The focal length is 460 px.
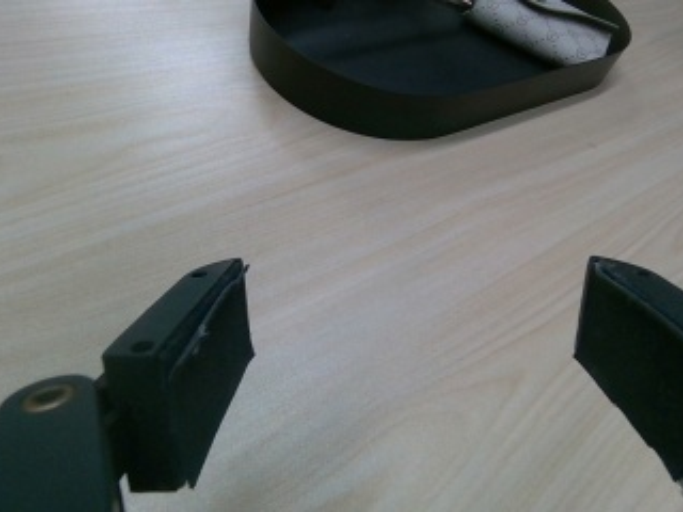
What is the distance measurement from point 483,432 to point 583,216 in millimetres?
140

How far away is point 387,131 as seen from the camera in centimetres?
24.1

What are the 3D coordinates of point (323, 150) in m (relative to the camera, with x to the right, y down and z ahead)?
(-0.009, -0.053, 0.232)

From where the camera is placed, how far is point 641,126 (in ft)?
1.014

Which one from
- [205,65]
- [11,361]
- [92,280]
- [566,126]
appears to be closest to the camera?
[11,361]

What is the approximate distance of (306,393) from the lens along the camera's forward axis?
0.160 metres

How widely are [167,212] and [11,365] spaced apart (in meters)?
0.075

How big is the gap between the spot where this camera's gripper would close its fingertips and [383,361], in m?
0.067

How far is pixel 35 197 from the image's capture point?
0.185m

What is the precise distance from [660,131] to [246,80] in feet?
0.924

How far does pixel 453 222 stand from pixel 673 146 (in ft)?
0.663

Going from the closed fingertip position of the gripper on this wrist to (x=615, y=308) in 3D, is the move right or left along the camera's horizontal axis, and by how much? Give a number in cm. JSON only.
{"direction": "right", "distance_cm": 3.5}

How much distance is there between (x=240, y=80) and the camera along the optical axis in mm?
251

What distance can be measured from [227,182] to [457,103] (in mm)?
126

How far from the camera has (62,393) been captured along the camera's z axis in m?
0.066

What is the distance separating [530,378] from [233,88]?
7.89 inches

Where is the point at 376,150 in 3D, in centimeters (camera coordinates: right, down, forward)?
(1.9, -5.5, 24.0)

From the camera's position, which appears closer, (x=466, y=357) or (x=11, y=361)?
(x=11, y=361)

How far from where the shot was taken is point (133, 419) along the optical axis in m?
0.067

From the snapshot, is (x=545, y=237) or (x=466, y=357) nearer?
(x=466, y=357)

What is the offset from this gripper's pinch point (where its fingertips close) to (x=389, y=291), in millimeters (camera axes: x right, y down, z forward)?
(3, 7, 78)

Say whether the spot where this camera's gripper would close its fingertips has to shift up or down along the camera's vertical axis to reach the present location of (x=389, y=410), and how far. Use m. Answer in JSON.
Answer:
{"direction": "down", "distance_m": 0.046}

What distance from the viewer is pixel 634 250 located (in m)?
0.233

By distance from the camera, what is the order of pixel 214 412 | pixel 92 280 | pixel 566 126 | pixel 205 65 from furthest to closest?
pixel 566 126 > pixel 205 65 > pixel 92 280 > pixel 214 412

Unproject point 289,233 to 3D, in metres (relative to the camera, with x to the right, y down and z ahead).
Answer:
(-0.022, -0.010, 0.198)

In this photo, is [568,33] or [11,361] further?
[568,33]

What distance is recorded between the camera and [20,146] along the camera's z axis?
19.8cm
